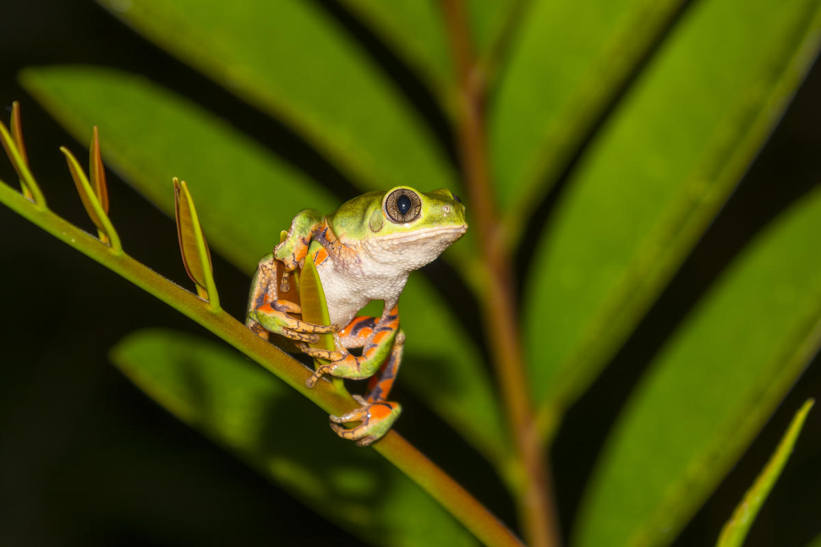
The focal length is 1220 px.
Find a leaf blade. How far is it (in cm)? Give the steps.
Location: (258, 215)
Endpoints: (50, 67), (507, 444)
Apparent span = √((507 - 50)² + (444 - 67)²) = 592 px
True span ≈ 10.8 cm
Distance = focal length × true span / apparent span = 1220 × 10.8 / 592 = 22.3 cm
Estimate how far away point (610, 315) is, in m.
0.225
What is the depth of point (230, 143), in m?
0.225
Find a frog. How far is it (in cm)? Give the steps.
Location: (354, 282)
Endpoints: (332, 427), (391, 189)
Apparent span = √((391 - 332)² + (427 - 189)²) = 245 px
True span ≈ 3.7 cm
Distance = focal length × true span / apparent span = 1220 × 3.7 / 245 = 18.4 cm
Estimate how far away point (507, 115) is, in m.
0.238
